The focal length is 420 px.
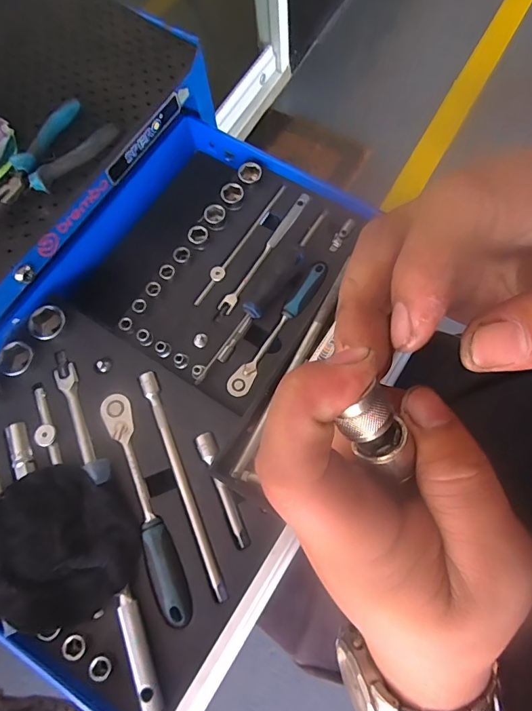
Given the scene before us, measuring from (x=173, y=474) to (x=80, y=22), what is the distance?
545 mm

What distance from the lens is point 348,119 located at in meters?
2.095

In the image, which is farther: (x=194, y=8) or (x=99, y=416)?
(x=194, y=8)

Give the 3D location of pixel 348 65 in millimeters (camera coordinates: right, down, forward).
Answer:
(371, -1287, 1955)

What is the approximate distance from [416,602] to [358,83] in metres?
2.359

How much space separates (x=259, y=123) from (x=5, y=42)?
130.5 centimetres

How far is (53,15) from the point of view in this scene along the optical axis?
545 millimetres

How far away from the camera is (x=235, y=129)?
165.8 cm

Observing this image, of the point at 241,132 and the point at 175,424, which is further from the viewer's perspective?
the point at 241,132

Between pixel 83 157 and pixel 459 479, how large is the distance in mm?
482

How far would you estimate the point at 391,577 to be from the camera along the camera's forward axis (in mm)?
118

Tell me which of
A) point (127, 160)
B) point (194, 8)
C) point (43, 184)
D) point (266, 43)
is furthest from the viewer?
point (194, 8)

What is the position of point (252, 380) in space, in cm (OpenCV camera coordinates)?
(-1.4, 3.0, 47.6)

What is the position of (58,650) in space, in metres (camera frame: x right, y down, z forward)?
(-0.191, 0.273, 0.386)

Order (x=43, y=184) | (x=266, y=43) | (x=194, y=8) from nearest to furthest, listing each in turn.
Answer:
(x=43, y=184) → (x=266, y=43) → (x=194, y=8)

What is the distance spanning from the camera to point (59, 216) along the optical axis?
18.53 inches

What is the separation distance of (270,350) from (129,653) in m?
0.325

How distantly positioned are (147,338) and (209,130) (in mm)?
291

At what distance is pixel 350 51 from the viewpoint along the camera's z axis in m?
1.925

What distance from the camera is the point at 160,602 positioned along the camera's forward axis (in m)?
0.402

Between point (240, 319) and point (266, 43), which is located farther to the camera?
point (266, 43)

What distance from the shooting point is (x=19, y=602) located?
0.393 meters

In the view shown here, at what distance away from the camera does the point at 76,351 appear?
495 millimetres
